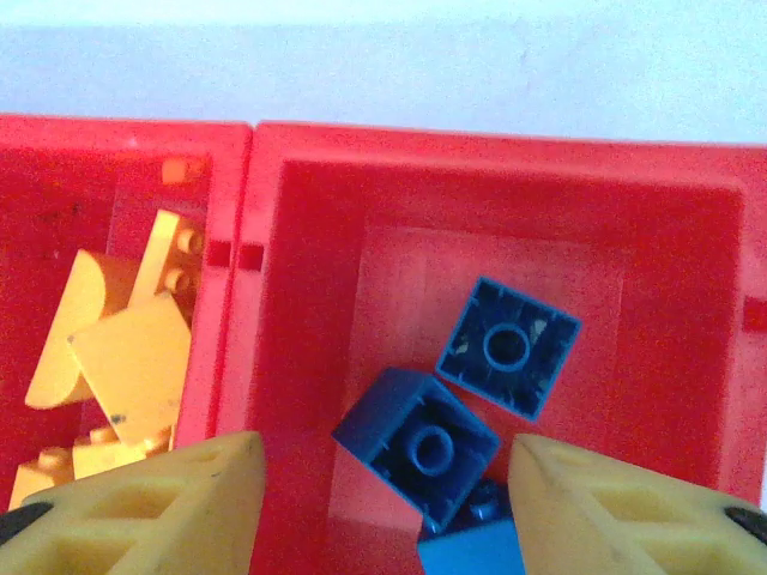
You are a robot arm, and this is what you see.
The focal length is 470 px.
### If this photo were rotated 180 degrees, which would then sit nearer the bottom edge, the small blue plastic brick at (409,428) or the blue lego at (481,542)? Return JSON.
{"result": "the small blue plastic brick"}

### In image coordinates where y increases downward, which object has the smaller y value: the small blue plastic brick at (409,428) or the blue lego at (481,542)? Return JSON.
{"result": "the small blue plastic brick"}

